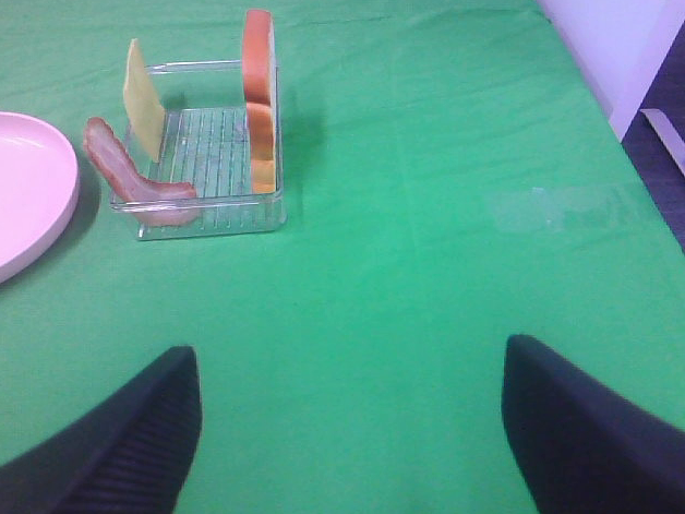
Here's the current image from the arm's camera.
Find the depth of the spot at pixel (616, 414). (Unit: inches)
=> About 3.4 in.
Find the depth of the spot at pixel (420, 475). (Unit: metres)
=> About 0.344 m.
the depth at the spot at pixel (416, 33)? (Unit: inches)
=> About 25.8 in.
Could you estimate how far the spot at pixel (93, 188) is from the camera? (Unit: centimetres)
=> About 49.3 cm.
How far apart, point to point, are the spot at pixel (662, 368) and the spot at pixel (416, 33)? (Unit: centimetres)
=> About 45.9 cm.
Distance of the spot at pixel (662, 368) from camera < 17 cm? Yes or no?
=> No.
